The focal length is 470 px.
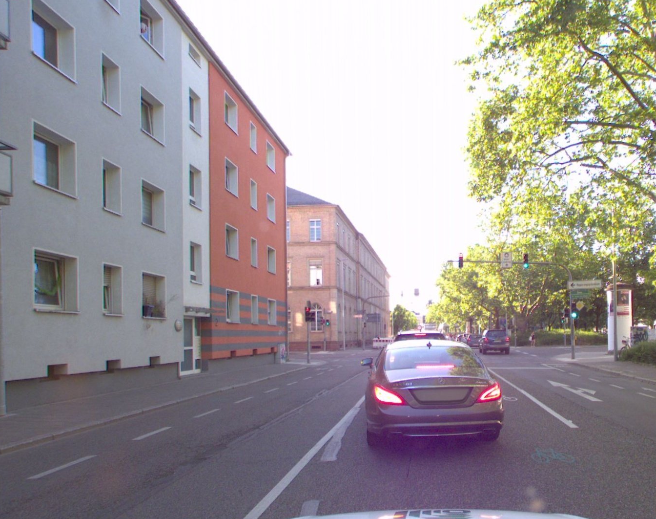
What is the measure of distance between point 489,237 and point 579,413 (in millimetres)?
40719

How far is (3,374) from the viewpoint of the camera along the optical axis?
34.2ft

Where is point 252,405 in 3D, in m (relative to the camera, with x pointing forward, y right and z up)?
(11.02, -1.65, -3.30)

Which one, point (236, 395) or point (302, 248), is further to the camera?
point (302, 248)

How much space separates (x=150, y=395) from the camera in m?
13.3

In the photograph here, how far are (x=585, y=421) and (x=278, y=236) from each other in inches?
882

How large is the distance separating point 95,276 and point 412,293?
36803 mm

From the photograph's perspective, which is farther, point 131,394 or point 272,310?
point 272,310

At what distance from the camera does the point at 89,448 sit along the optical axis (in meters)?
7.42

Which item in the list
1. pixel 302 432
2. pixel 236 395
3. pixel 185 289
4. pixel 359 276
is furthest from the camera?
pixel 359 276

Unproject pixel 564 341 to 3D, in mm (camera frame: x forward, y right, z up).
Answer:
(41774, 22912, -7570)

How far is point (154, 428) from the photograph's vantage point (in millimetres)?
8920

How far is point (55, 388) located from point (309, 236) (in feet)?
116

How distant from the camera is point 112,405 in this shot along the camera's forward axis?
11557mm

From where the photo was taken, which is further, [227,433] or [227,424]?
[227,424]

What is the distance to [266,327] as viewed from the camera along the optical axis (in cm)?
2529

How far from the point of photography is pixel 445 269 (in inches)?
2738

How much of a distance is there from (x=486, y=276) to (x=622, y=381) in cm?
4278

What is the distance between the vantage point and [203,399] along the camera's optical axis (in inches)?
509

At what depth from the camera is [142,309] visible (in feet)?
50.4

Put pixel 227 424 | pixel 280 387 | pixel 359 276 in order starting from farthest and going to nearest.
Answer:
pixel 359 276, pixel 280 387, pixel 227 424

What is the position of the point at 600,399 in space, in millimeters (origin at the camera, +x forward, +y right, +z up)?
(9374, 6101, -3038)

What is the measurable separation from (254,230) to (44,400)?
13.9 meters
